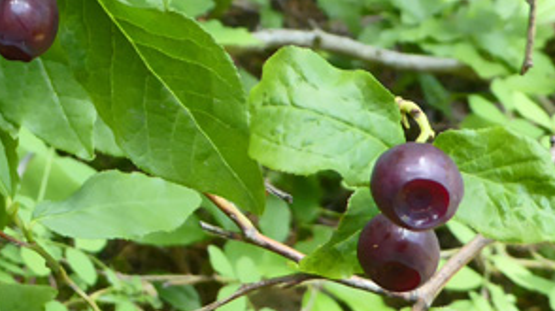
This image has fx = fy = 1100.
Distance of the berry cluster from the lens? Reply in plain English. The berry cluster appears at a camera distance of 109 millimeters.
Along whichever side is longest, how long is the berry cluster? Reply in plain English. Lengthwise, the berry cluster comes in at around 15 millimeters.
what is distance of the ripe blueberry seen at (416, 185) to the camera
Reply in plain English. Along the camera's viewing axis, the ripe blueberry seen at (416, 185) is 108 millimeters out.
